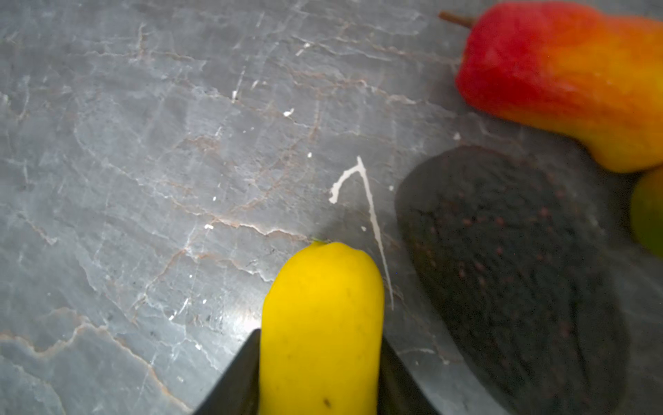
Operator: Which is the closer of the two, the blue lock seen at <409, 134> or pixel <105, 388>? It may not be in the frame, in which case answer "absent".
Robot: absent
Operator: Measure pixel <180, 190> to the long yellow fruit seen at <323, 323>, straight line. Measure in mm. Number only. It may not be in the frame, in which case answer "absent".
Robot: 107
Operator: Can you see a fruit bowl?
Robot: no
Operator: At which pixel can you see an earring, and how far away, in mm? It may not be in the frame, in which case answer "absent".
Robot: absent
